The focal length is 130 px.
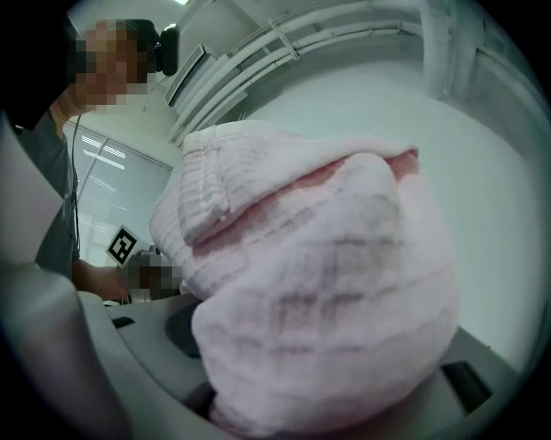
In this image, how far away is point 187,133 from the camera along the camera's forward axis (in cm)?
141.8

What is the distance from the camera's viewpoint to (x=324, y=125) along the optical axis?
2.058ft

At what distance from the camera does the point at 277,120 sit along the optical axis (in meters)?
0.877

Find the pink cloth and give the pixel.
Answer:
(318, 284)

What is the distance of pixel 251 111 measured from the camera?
1.211 meters

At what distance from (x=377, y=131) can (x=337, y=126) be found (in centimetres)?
21.0

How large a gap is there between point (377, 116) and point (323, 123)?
0.999 feet

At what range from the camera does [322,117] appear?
2.125ft

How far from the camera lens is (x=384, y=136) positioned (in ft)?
1.416

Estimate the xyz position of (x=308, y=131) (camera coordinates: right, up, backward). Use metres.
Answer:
(0.190, 0.539, -0.680)

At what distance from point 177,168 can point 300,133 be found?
6.391ft

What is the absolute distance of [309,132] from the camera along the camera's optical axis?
672 mm

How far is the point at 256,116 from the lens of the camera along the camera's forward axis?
1.095 m

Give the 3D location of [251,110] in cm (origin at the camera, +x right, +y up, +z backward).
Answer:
(-29.3, 128.0, -122.7)
